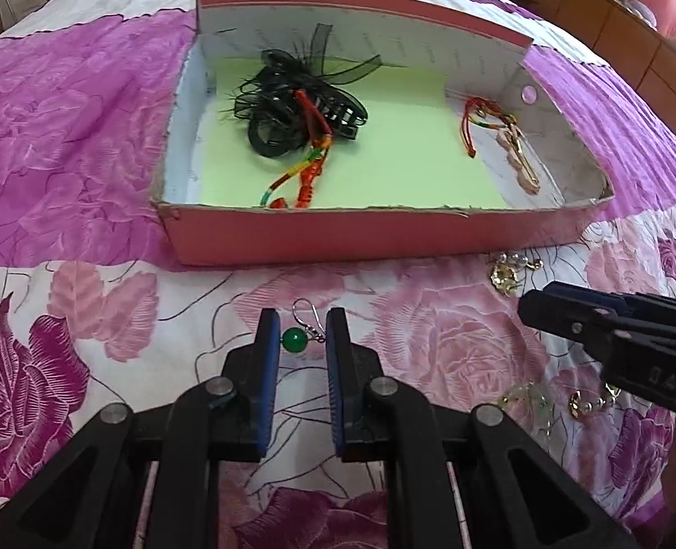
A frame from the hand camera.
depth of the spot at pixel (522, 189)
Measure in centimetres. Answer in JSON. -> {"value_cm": 22.9}
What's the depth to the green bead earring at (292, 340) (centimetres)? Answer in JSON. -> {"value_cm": 13.2}
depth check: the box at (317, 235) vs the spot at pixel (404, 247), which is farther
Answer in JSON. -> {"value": "spot at pixel (404, 247)"}
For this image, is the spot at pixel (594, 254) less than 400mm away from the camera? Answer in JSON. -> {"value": true}
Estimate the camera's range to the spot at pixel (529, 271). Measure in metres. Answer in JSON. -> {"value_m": 0.194}
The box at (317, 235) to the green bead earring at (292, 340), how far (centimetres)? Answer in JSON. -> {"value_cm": 4.5}
